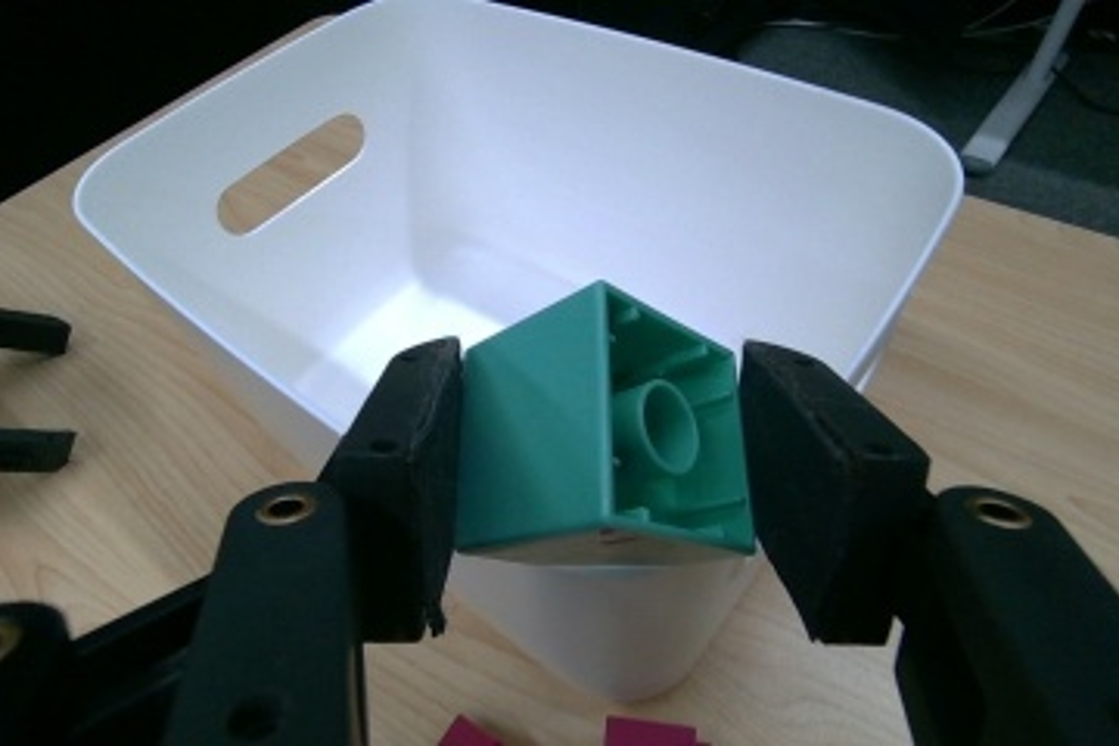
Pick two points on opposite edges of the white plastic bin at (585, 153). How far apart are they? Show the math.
True span ≈ 28.2 cm
Edge pixels: (133, 268), (937, 140)
Span in pixels = √((937 - 133)² + (268 - 140)²) = 814 px
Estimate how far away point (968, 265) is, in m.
0.359
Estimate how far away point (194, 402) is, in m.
0.365
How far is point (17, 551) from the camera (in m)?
0.321
